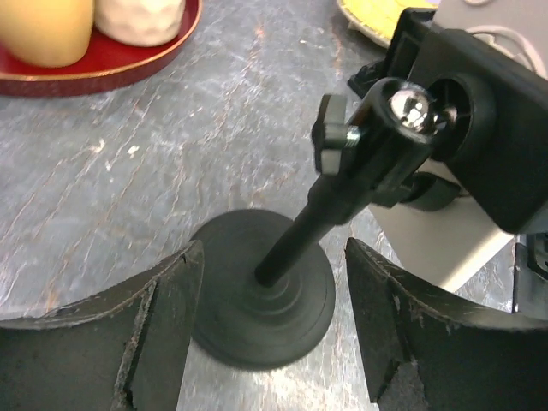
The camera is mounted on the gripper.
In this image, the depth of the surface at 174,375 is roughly 0.11 m.
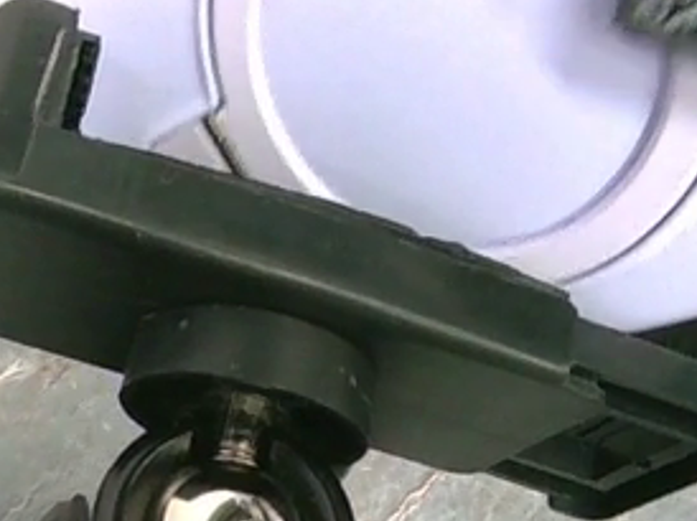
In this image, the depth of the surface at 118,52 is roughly 0.11 m.
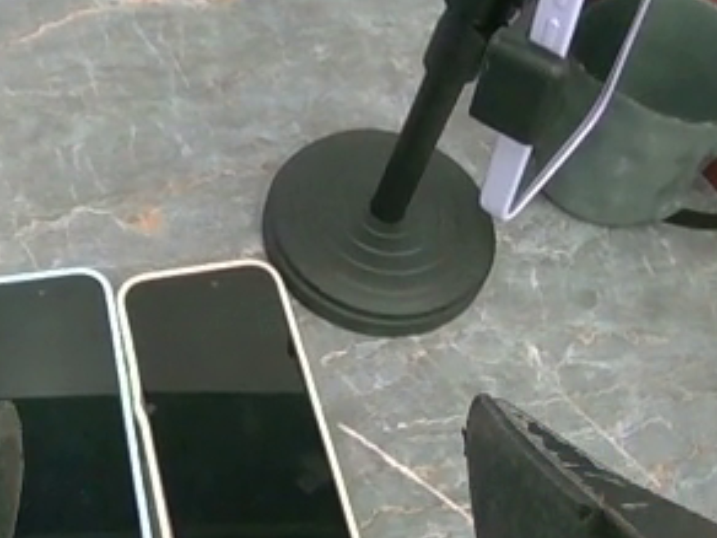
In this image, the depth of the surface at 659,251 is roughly 0.50 m.
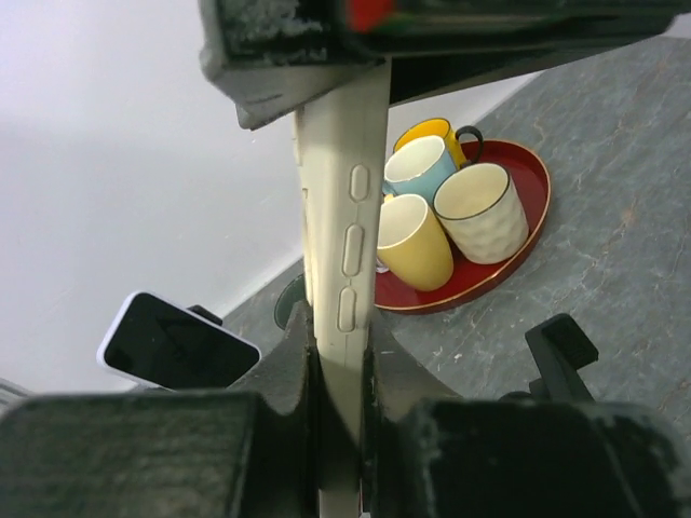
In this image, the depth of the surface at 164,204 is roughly 0.66 m.
